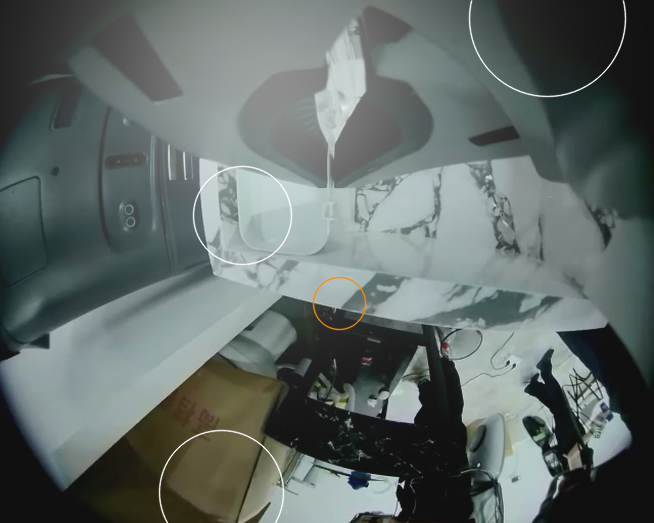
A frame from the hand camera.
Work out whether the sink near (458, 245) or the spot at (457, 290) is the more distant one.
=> The sink near (458, 245)
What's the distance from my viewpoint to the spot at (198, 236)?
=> 337mm
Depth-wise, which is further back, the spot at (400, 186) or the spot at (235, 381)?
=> The spot at (235, 381)
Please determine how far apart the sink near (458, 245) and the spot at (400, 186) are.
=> 125mm
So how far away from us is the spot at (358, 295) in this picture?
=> 88mm
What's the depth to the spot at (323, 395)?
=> 765mm
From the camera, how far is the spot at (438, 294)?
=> 72mm
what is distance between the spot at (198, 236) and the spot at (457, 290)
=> 499mm
